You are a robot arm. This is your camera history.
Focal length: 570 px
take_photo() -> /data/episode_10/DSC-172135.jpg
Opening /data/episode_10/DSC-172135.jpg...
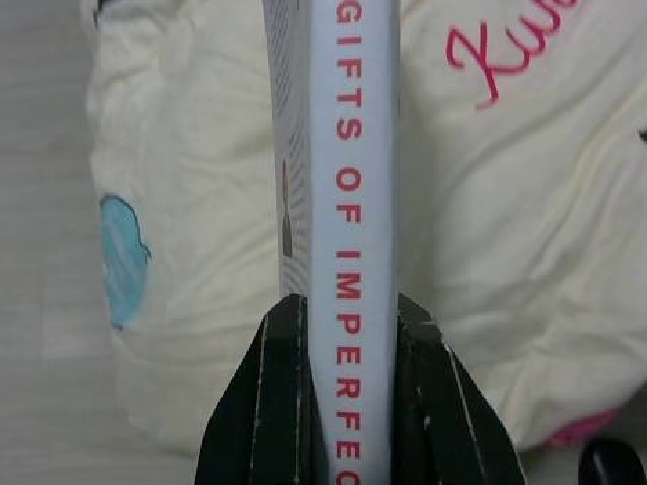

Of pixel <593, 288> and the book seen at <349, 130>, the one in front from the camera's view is the book seen at <349, 130>.
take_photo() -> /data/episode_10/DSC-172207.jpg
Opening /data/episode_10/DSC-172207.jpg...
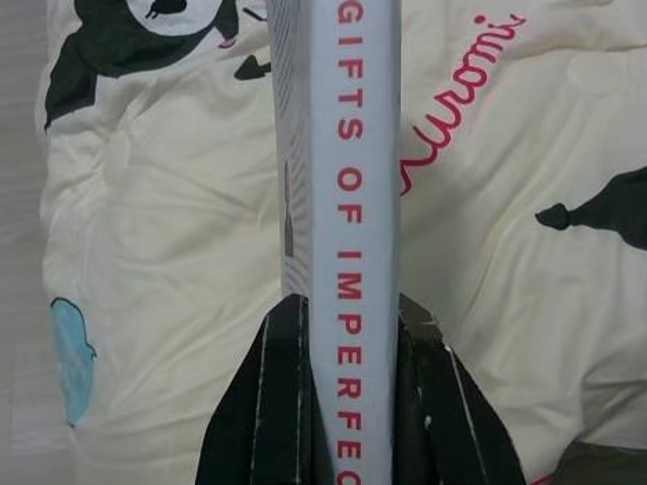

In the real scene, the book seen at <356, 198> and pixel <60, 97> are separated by 0.363 meters, point to point.
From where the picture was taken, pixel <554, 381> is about 0.260 meters away.
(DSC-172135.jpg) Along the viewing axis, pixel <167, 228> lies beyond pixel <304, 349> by 0.222 meters.
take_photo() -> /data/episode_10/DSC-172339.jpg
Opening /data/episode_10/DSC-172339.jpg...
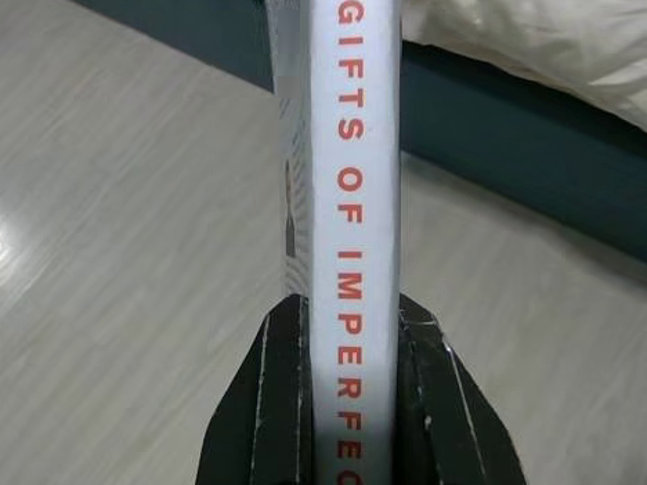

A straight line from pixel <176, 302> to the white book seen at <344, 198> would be 0.782 meters long.
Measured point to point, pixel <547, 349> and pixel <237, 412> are 0.741 meters apart.
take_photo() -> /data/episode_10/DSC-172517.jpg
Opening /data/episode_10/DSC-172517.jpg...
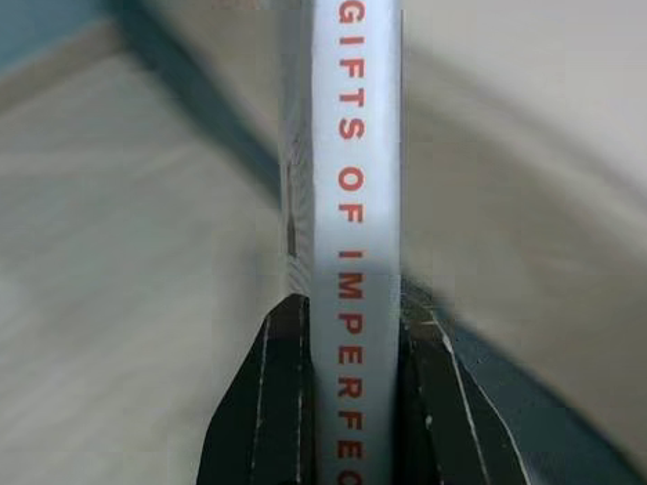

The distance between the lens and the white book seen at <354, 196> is 0.071 meters.
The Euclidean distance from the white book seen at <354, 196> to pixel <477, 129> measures 0.375 meters.
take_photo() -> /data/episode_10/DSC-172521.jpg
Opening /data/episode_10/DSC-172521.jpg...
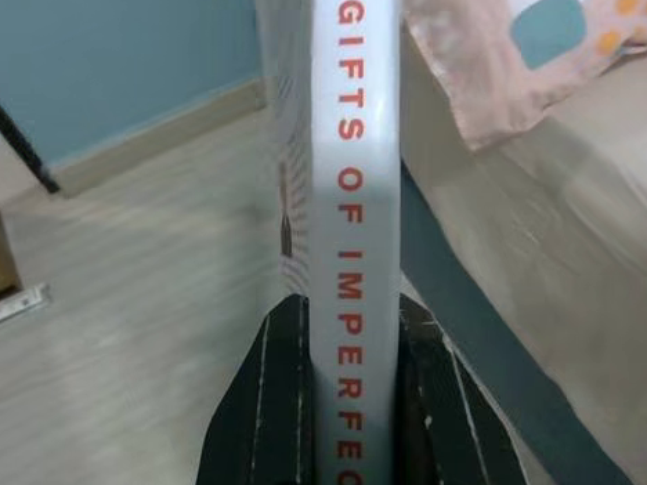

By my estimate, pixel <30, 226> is 0.932 meters from the camera.
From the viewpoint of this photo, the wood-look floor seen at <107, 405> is 0.787 meters away.
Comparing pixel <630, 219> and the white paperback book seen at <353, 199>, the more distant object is pixel <630, 219>.
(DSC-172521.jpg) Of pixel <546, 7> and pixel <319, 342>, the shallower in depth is pixel <319, 342>.
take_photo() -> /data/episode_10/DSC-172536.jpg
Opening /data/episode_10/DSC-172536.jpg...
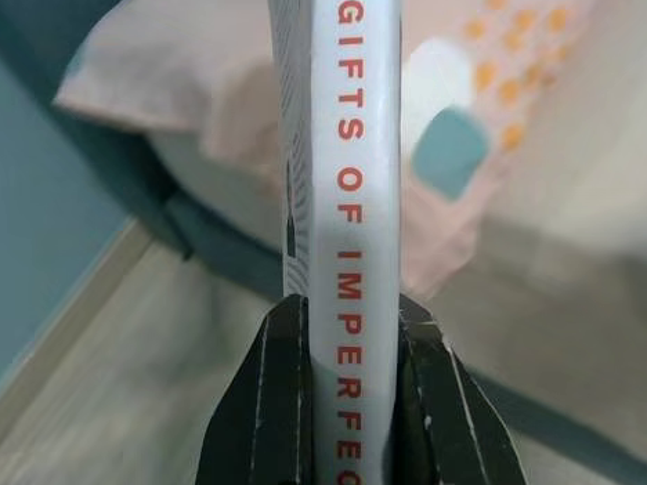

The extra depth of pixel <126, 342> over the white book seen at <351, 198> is 0.776 meters.
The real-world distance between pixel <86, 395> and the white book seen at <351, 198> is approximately 0.856 meters.
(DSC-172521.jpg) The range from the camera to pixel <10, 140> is 0.854 meters.
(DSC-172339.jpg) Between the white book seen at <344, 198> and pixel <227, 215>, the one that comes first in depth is the white book seen at <344, 198>.
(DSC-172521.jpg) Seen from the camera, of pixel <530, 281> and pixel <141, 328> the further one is pixel <141, 328>.
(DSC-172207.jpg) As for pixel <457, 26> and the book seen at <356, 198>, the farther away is pixel <457, 26>.
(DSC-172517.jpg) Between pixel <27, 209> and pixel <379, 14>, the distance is 0.982 meters.
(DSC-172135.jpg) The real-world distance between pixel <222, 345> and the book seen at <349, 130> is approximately 0.214 meters.
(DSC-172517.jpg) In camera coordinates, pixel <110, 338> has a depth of 0.822 meters.
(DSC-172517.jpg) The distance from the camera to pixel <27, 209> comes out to 0.920 meters.
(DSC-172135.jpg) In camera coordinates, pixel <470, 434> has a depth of 0.067 meters.
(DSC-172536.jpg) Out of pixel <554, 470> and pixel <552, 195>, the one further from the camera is pixel <554, 470>.
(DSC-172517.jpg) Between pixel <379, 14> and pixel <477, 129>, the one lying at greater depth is pixel <477, 129>.
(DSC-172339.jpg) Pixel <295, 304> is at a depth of 0.088 meters.
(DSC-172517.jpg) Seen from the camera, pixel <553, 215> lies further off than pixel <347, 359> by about 0.327 meters.
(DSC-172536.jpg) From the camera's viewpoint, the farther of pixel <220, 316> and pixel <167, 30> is pixel <220, 316>.
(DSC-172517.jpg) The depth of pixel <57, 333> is 0.828 meters.
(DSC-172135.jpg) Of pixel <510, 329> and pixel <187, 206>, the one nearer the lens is pixel <510, 329>.
